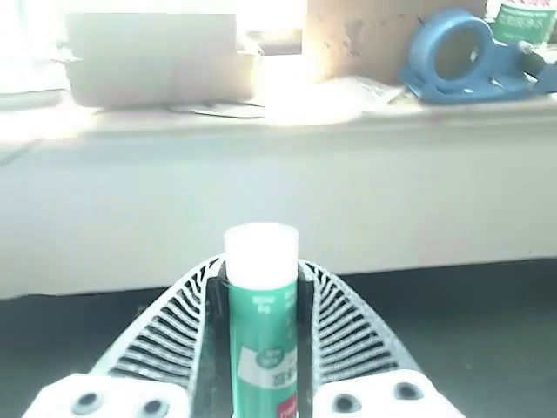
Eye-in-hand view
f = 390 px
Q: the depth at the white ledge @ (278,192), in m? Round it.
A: 0.46 meters
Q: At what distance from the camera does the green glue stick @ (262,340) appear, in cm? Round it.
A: 12 centimeters
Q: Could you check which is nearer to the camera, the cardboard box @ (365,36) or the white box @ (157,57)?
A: the white box
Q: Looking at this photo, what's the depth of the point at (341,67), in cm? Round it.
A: 47 centimeters
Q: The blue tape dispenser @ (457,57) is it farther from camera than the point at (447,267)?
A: no
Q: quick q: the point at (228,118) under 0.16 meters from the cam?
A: no
